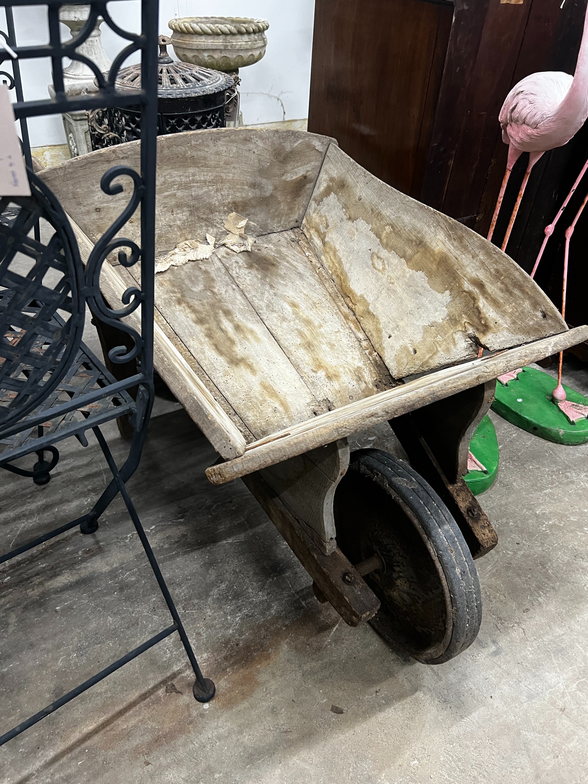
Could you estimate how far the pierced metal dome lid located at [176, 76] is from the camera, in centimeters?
roughly 228.8 cm

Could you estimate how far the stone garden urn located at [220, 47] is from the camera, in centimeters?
roughly 298.5 cm

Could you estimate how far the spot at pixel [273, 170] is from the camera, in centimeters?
roughly 206.7 cm

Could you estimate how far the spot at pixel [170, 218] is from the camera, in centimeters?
roughly 201.4 cm

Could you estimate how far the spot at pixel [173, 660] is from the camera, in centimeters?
roughly 168.5 cm

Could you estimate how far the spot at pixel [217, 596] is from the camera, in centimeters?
roughly 179.1 cm

